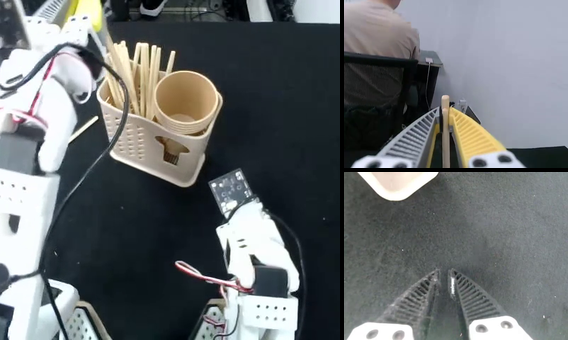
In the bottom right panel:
<question>Please estimate how far the cloth seen at (508, 224) lies from pixel (444, 306).</question>
<answer>120 mm</answer>
<question>Please estimate how far pixel (478, 300) lies from pixel (544, 202).</question>
<answer>190 mm</answer>
<question>Please estimate how far pixel (553, 292) lies from pixel (558, 316).</question>
<answer>29 mm</answer>
<question>Please estimate how far pixel (412, 207) lies from pixel (423, 244).</question>
<answer>37 mm</answer>
<question>Can you tell how far the cloth seen at (508, 224) is from the camera?</question>
<answer>190 mm</answer>
<question>How far away from the viewer does pixel (412, 207) sit?</question>
<answer>153 mm</answer>
<question>What's the range from the camera to pixel (423, 244)?</question>
<answer>151 mm</answer>
